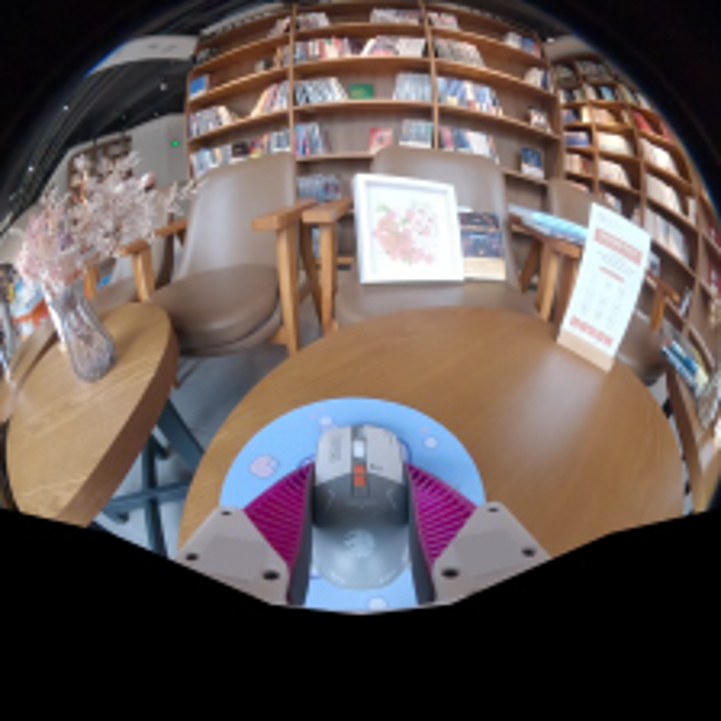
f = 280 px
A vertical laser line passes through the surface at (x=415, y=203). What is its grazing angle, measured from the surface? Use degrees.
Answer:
25
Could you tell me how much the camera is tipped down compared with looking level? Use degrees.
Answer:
40
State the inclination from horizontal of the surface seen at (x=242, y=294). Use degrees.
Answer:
1
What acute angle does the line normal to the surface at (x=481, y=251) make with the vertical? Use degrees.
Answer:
56
